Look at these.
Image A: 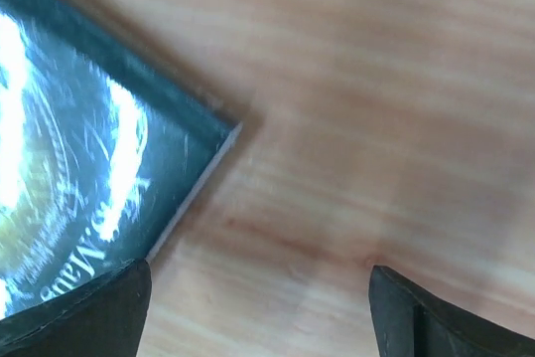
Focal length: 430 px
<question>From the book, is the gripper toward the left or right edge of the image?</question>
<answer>Right</answer>
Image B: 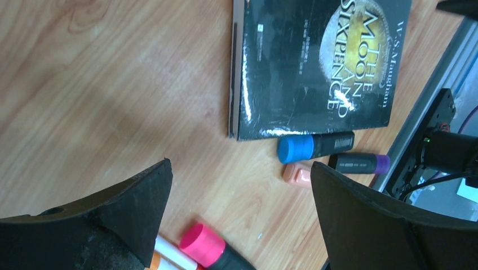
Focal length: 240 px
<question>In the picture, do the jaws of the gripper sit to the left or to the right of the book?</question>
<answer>Left</answer>
